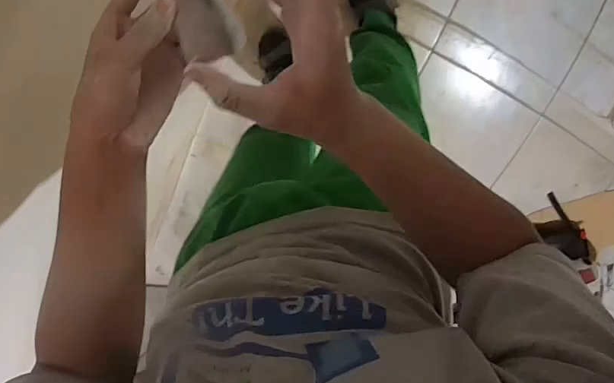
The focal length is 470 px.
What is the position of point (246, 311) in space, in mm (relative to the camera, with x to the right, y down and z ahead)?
(-45, 99, 374)

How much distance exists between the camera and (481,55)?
1.17 meters

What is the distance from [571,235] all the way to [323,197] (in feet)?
4.26

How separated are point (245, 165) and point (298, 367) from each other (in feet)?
1.67

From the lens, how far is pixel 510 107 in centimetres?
123.3

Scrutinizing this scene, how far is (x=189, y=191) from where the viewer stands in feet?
5.17

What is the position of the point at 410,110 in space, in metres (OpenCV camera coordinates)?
(0.180, -0.129, 0.780)

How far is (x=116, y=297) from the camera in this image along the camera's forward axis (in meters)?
0.37

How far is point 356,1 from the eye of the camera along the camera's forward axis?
110.1 cm

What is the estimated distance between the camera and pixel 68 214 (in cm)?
33.5

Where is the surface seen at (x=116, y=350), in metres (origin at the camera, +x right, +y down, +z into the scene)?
(-0.163, 0.151, 0.387)

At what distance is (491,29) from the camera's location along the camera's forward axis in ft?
3.67

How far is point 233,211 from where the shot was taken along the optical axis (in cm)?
60.9

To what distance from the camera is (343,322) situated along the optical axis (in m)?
0.37
